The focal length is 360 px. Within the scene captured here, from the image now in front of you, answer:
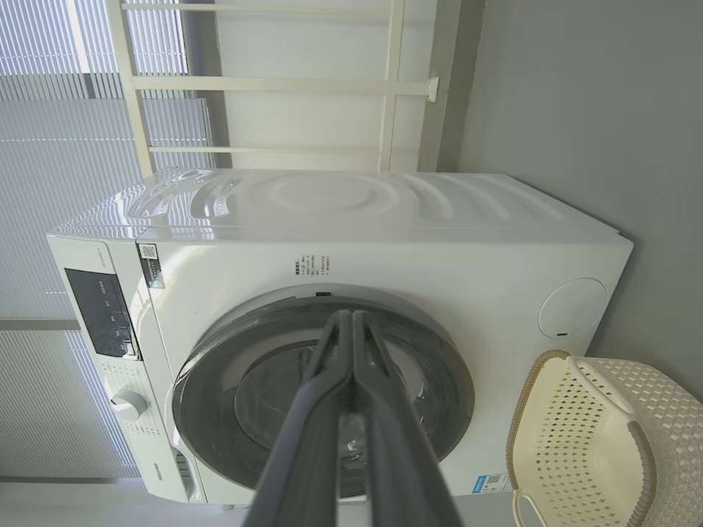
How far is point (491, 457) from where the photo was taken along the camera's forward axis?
2.267 feet

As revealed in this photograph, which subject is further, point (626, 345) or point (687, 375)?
point (626, 345)

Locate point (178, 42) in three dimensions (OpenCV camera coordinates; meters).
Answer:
(-0.507, -0.648, 1.023)

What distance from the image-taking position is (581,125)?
0.627m

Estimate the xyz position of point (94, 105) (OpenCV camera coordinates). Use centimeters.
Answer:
(-82.8, -50.9, 111.4)

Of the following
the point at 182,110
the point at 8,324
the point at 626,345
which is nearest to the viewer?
the point at 626,345

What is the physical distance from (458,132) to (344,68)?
1.321 ft

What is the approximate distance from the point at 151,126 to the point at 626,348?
50.75 inches

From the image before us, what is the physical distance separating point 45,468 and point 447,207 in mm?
2625

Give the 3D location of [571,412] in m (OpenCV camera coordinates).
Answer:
(0.343, 0.233, 0.567)

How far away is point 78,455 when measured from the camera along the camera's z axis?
6.163 feet

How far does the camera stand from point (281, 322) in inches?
17.75

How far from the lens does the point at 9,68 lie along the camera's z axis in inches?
40.93

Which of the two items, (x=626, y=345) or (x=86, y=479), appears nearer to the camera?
(x=626, y=345)

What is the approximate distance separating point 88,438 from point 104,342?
1.833 meters

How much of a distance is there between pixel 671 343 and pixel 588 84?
43.1 centimetres

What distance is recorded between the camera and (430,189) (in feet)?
2.178

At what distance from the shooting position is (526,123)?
2.627ft

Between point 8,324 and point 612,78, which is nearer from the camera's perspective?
point 612,78

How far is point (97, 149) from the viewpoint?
1173 millimetres

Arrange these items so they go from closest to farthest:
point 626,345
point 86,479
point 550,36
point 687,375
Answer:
point 687,375, point 626,345, point 550,36, point 86,479

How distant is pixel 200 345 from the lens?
0.467 metres

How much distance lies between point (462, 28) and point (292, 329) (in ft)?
3.278
